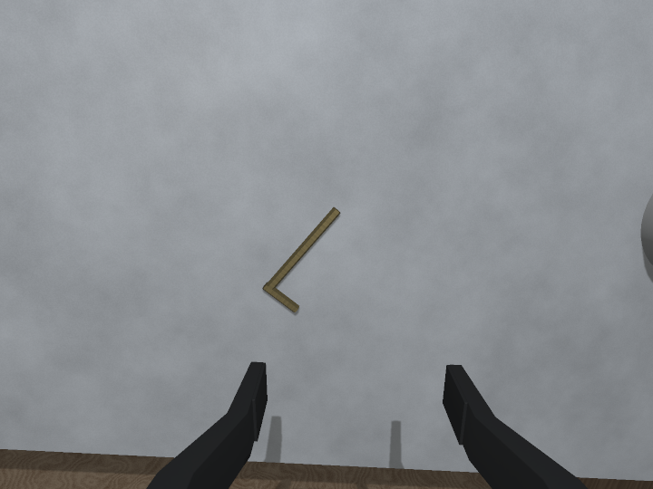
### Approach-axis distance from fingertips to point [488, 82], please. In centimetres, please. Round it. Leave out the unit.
12

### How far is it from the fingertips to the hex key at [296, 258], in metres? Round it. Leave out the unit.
0.11

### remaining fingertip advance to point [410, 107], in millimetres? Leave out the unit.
117

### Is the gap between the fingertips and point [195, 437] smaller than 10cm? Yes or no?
no

